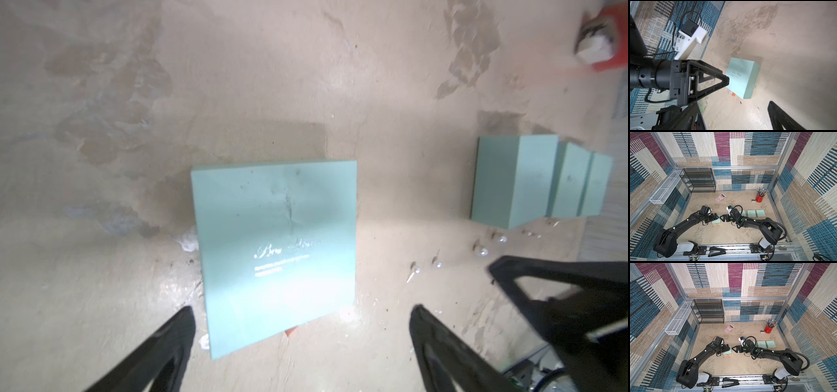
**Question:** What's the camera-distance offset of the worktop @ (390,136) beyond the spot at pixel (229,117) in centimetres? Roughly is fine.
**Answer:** 6 centimeters.

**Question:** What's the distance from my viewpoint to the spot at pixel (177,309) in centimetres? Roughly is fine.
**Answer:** 13 centimeters.

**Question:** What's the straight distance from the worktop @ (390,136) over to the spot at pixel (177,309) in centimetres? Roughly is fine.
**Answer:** 19 centimeters.

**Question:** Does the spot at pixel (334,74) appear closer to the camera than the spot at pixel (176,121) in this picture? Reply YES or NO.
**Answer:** NO.

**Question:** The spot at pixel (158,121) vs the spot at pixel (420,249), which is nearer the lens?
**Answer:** The spot at pixel (158,121).

